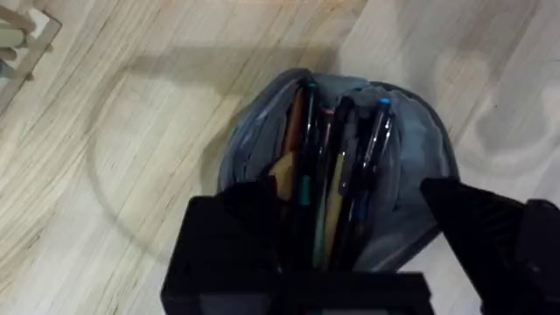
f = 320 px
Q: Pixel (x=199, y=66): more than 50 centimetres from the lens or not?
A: No.
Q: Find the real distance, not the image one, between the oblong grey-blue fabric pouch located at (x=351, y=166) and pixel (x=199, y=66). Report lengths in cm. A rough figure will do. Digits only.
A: 14
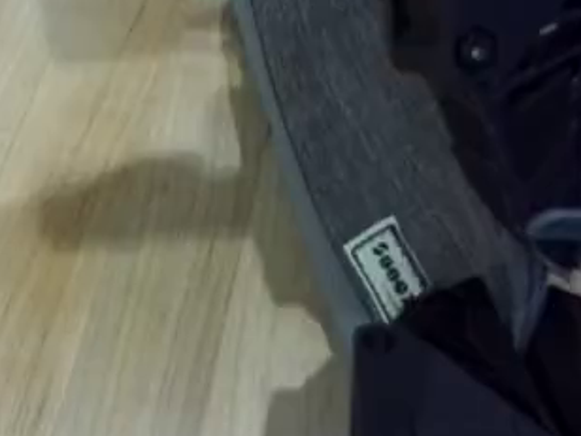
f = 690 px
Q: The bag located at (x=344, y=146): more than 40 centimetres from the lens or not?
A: No.
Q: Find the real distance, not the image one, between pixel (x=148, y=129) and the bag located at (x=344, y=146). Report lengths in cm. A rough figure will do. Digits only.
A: 9
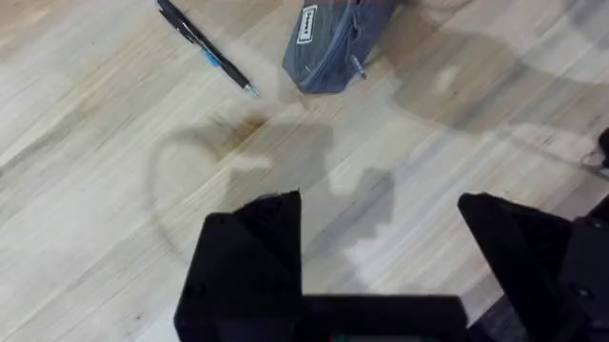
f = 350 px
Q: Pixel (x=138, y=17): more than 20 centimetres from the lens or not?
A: Yes.
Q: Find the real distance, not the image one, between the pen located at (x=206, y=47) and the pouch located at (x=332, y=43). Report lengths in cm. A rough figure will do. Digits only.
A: 14
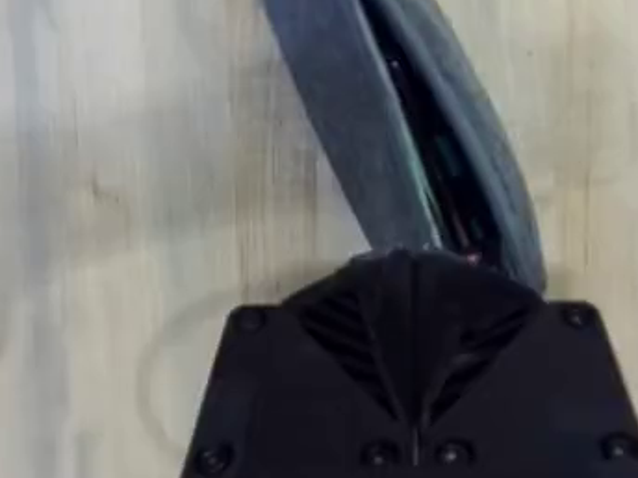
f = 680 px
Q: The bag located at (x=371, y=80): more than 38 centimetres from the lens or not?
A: No.
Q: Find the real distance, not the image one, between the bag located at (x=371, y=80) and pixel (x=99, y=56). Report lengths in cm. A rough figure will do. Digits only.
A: 17
